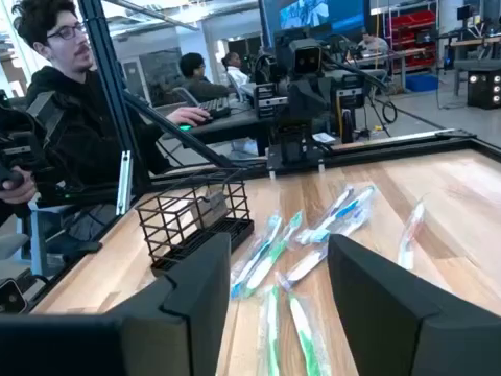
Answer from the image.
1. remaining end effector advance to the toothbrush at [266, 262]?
The toothbrush at [266, 262]: 0.273 m.
